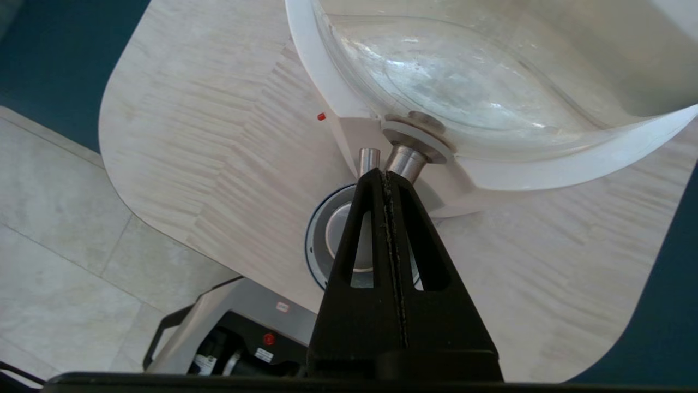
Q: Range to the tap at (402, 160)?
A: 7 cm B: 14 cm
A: B
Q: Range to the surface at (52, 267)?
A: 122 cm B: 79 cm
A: A
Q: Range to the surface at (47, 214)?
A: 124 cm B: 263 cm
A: A
